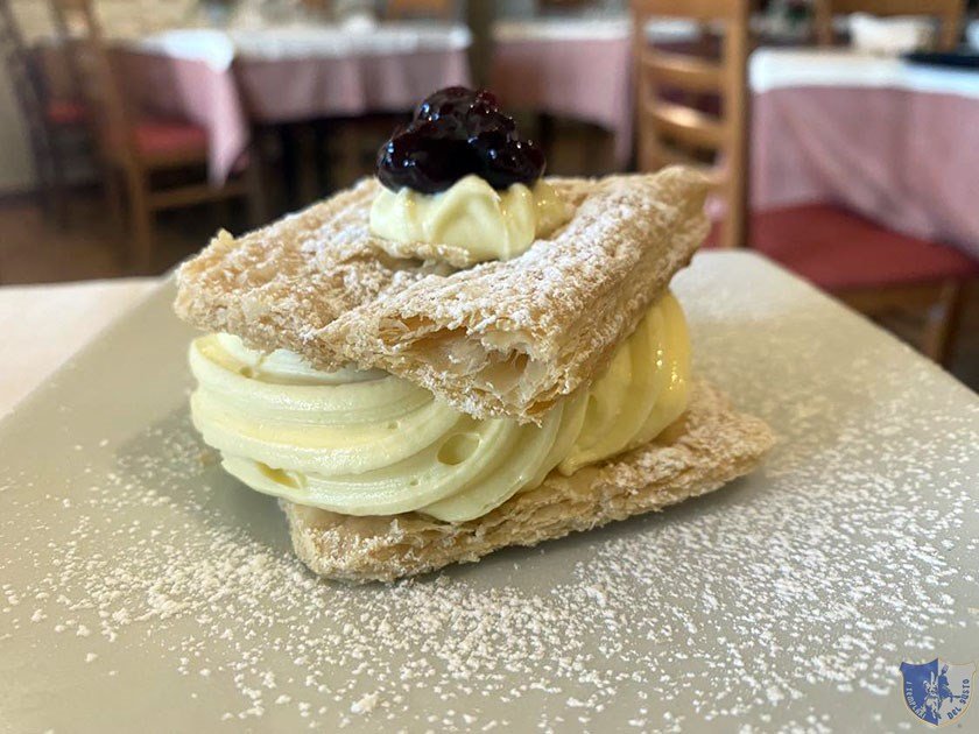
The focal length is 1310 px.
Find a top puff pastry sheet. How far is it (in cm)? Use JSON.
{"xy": [455, 308], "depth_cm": 20.2}
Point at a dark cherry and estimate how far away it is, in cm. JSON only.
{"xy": [458, 145], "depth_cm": 23.8}
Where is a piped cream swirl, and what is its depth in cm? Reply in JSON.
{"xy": [421, 430], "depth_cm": 21.8}
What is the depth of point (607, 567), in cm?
21.1
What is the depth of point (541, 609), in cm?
20.2
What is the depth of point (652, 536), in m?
0.22
